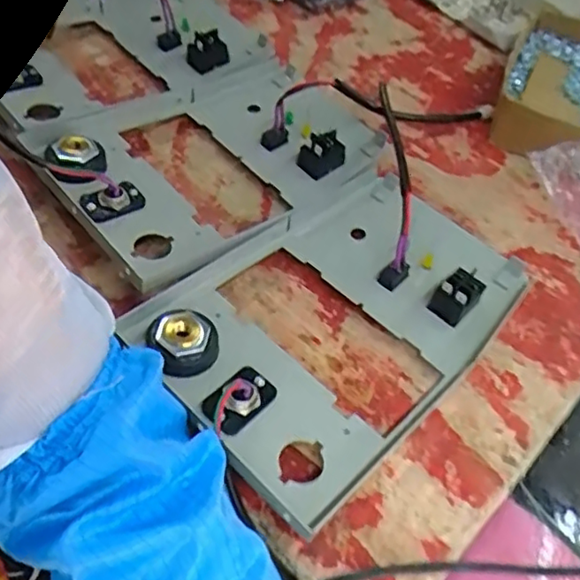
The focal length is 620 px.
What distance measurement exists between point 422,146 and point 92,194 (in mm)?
260

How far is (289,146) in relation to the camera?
0.46 meters

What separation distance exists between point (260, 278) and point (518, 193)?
22.3cm

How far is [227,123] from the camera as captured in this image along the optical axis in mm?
468

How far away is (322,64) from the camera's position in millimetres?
534

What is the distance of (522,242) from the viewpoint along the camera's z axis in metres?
0.45

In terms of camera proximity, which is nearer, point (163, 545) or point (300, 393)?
point (163, 545)

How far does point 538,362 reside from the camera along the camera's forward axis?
0.38 m

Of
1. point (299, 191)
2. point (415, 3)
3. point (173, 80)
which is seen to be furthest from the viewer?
point (415, 3)

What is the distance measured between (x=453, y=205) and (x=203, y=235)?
19.8 cm

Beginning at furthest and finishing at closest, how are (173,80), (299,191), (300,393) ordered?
(173,80) > (299,191) > (300,393)

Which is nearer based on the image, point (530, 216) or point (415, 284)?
point (415, 284)

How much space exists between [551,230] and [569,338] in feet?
0.32

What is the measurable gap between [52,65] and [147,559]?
0.38 m

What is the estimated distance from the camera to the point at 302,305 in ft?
1.27

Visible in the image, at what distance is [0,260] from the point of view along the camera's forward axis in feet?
0.76

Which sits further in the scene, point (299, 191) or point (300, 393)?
point (299, 191)

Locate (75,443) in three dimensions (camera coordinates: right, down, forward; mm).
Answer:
(-88, 63, 254)

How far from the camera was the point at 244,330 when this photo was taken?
352 millimetres

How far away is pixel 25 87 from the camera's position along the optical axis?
1.499 feet

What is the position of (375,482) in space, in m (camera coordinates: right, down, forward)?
(0.045, 0.101, 0.325)

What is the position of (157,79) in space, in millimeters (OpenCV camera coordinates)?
(-107, -171, 500)

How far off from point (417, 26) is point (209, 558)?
53.7 cm
